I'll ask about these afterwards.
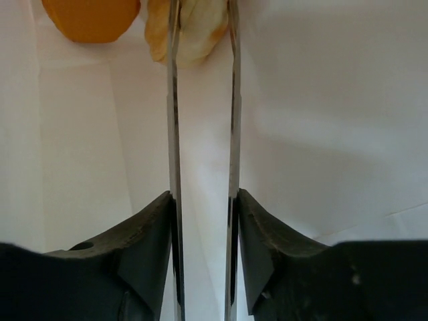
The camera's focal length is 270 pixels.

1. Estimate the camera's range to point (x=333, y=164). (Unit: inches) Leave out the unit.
6.0
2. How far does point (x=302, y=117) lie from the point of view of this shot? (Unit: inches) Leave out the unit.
6.4
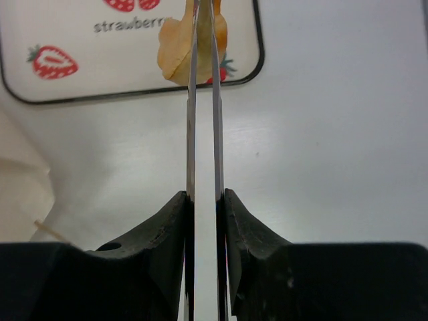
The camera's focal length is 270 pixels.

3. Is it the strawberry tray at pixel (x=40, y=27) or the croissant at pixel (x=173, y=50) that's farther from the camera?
strawberry tray
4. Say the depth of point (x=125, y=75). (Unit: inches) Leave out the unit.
14.3
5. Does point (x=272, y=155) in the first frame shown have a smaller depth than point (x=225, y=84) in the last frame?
Yep
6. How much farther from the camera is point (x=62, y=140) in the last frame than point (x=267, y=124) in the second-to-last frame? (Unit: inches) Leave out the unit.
6.6
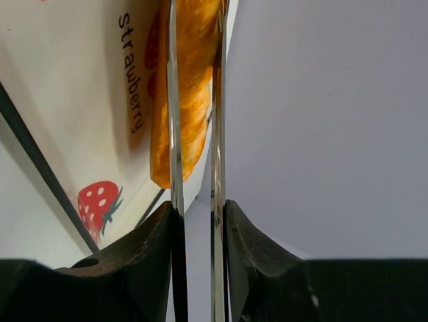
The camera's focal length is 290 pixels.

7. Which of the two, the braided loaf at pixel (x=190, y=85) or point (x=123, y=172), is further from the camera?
point (x=123, y=172)
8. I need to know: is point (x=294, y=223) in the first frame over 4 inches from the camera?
Yep
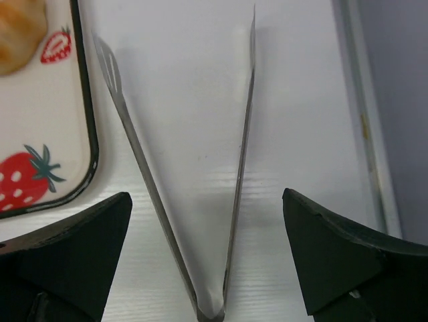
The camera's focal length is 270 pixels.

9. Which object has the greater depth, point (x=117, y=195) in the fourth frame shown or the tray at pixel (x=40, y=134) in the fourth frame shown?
tray at pixel (x=40, y=134) in the fourth frame shown
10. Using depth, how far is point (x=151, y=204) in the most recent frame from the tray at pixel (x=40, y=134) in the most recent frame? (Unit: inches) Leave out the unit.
5.0
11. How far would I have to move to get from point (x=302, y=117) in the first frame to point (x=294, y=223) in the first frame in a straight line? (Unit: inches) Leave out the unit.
2.9
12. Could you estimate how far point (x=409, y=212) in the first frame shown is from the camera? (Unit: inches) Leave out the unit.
4.9
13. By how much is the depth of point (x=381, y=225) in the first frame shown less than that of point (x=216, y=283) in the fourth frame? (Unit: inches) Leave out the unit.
3.3
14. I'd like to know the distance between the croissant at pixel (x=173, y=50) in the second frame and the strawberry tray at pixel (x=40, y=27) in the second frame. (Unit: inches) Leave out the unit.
10.6
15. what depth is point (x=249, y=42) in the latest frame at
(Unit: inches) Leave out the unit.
9.9
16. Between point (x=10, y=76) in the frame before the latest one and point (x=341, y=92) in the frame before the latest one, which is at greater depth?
point (x=341, y=92) in the frame before the latest one
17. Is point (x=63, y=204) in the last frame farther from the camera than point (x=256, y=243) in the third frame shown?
Yep
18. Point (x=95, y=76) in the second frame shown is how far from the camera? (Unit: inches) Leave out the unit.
14.2
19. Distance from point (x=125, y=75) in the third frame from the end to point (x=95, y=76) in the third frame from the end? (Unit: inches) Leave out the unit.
1.6
